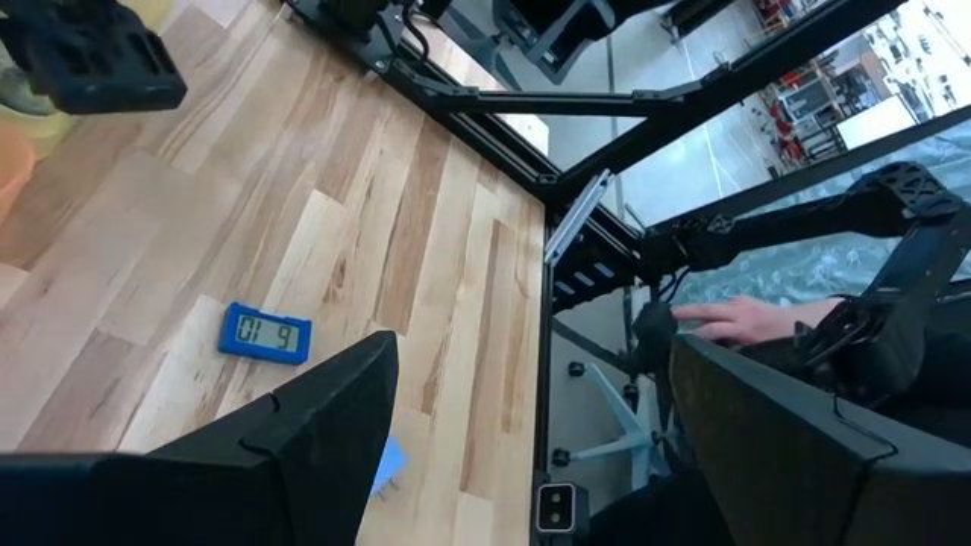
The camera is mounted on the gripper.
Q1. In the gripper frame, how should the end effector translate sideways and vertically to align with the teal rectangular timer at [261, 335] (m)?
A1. 0.181 m left, then 0.111 m down

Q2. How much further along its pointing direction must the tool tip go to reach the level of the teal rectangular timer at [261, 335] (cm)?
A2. around 23.2 cm

